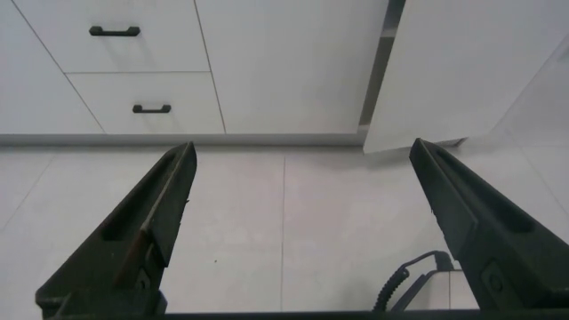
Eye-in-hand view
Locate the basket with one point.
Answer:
Not visible.
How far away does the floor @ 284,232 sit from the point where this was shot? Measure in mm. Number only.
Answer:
751
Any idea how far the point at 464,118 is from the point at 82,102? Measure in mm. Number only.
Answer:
1022
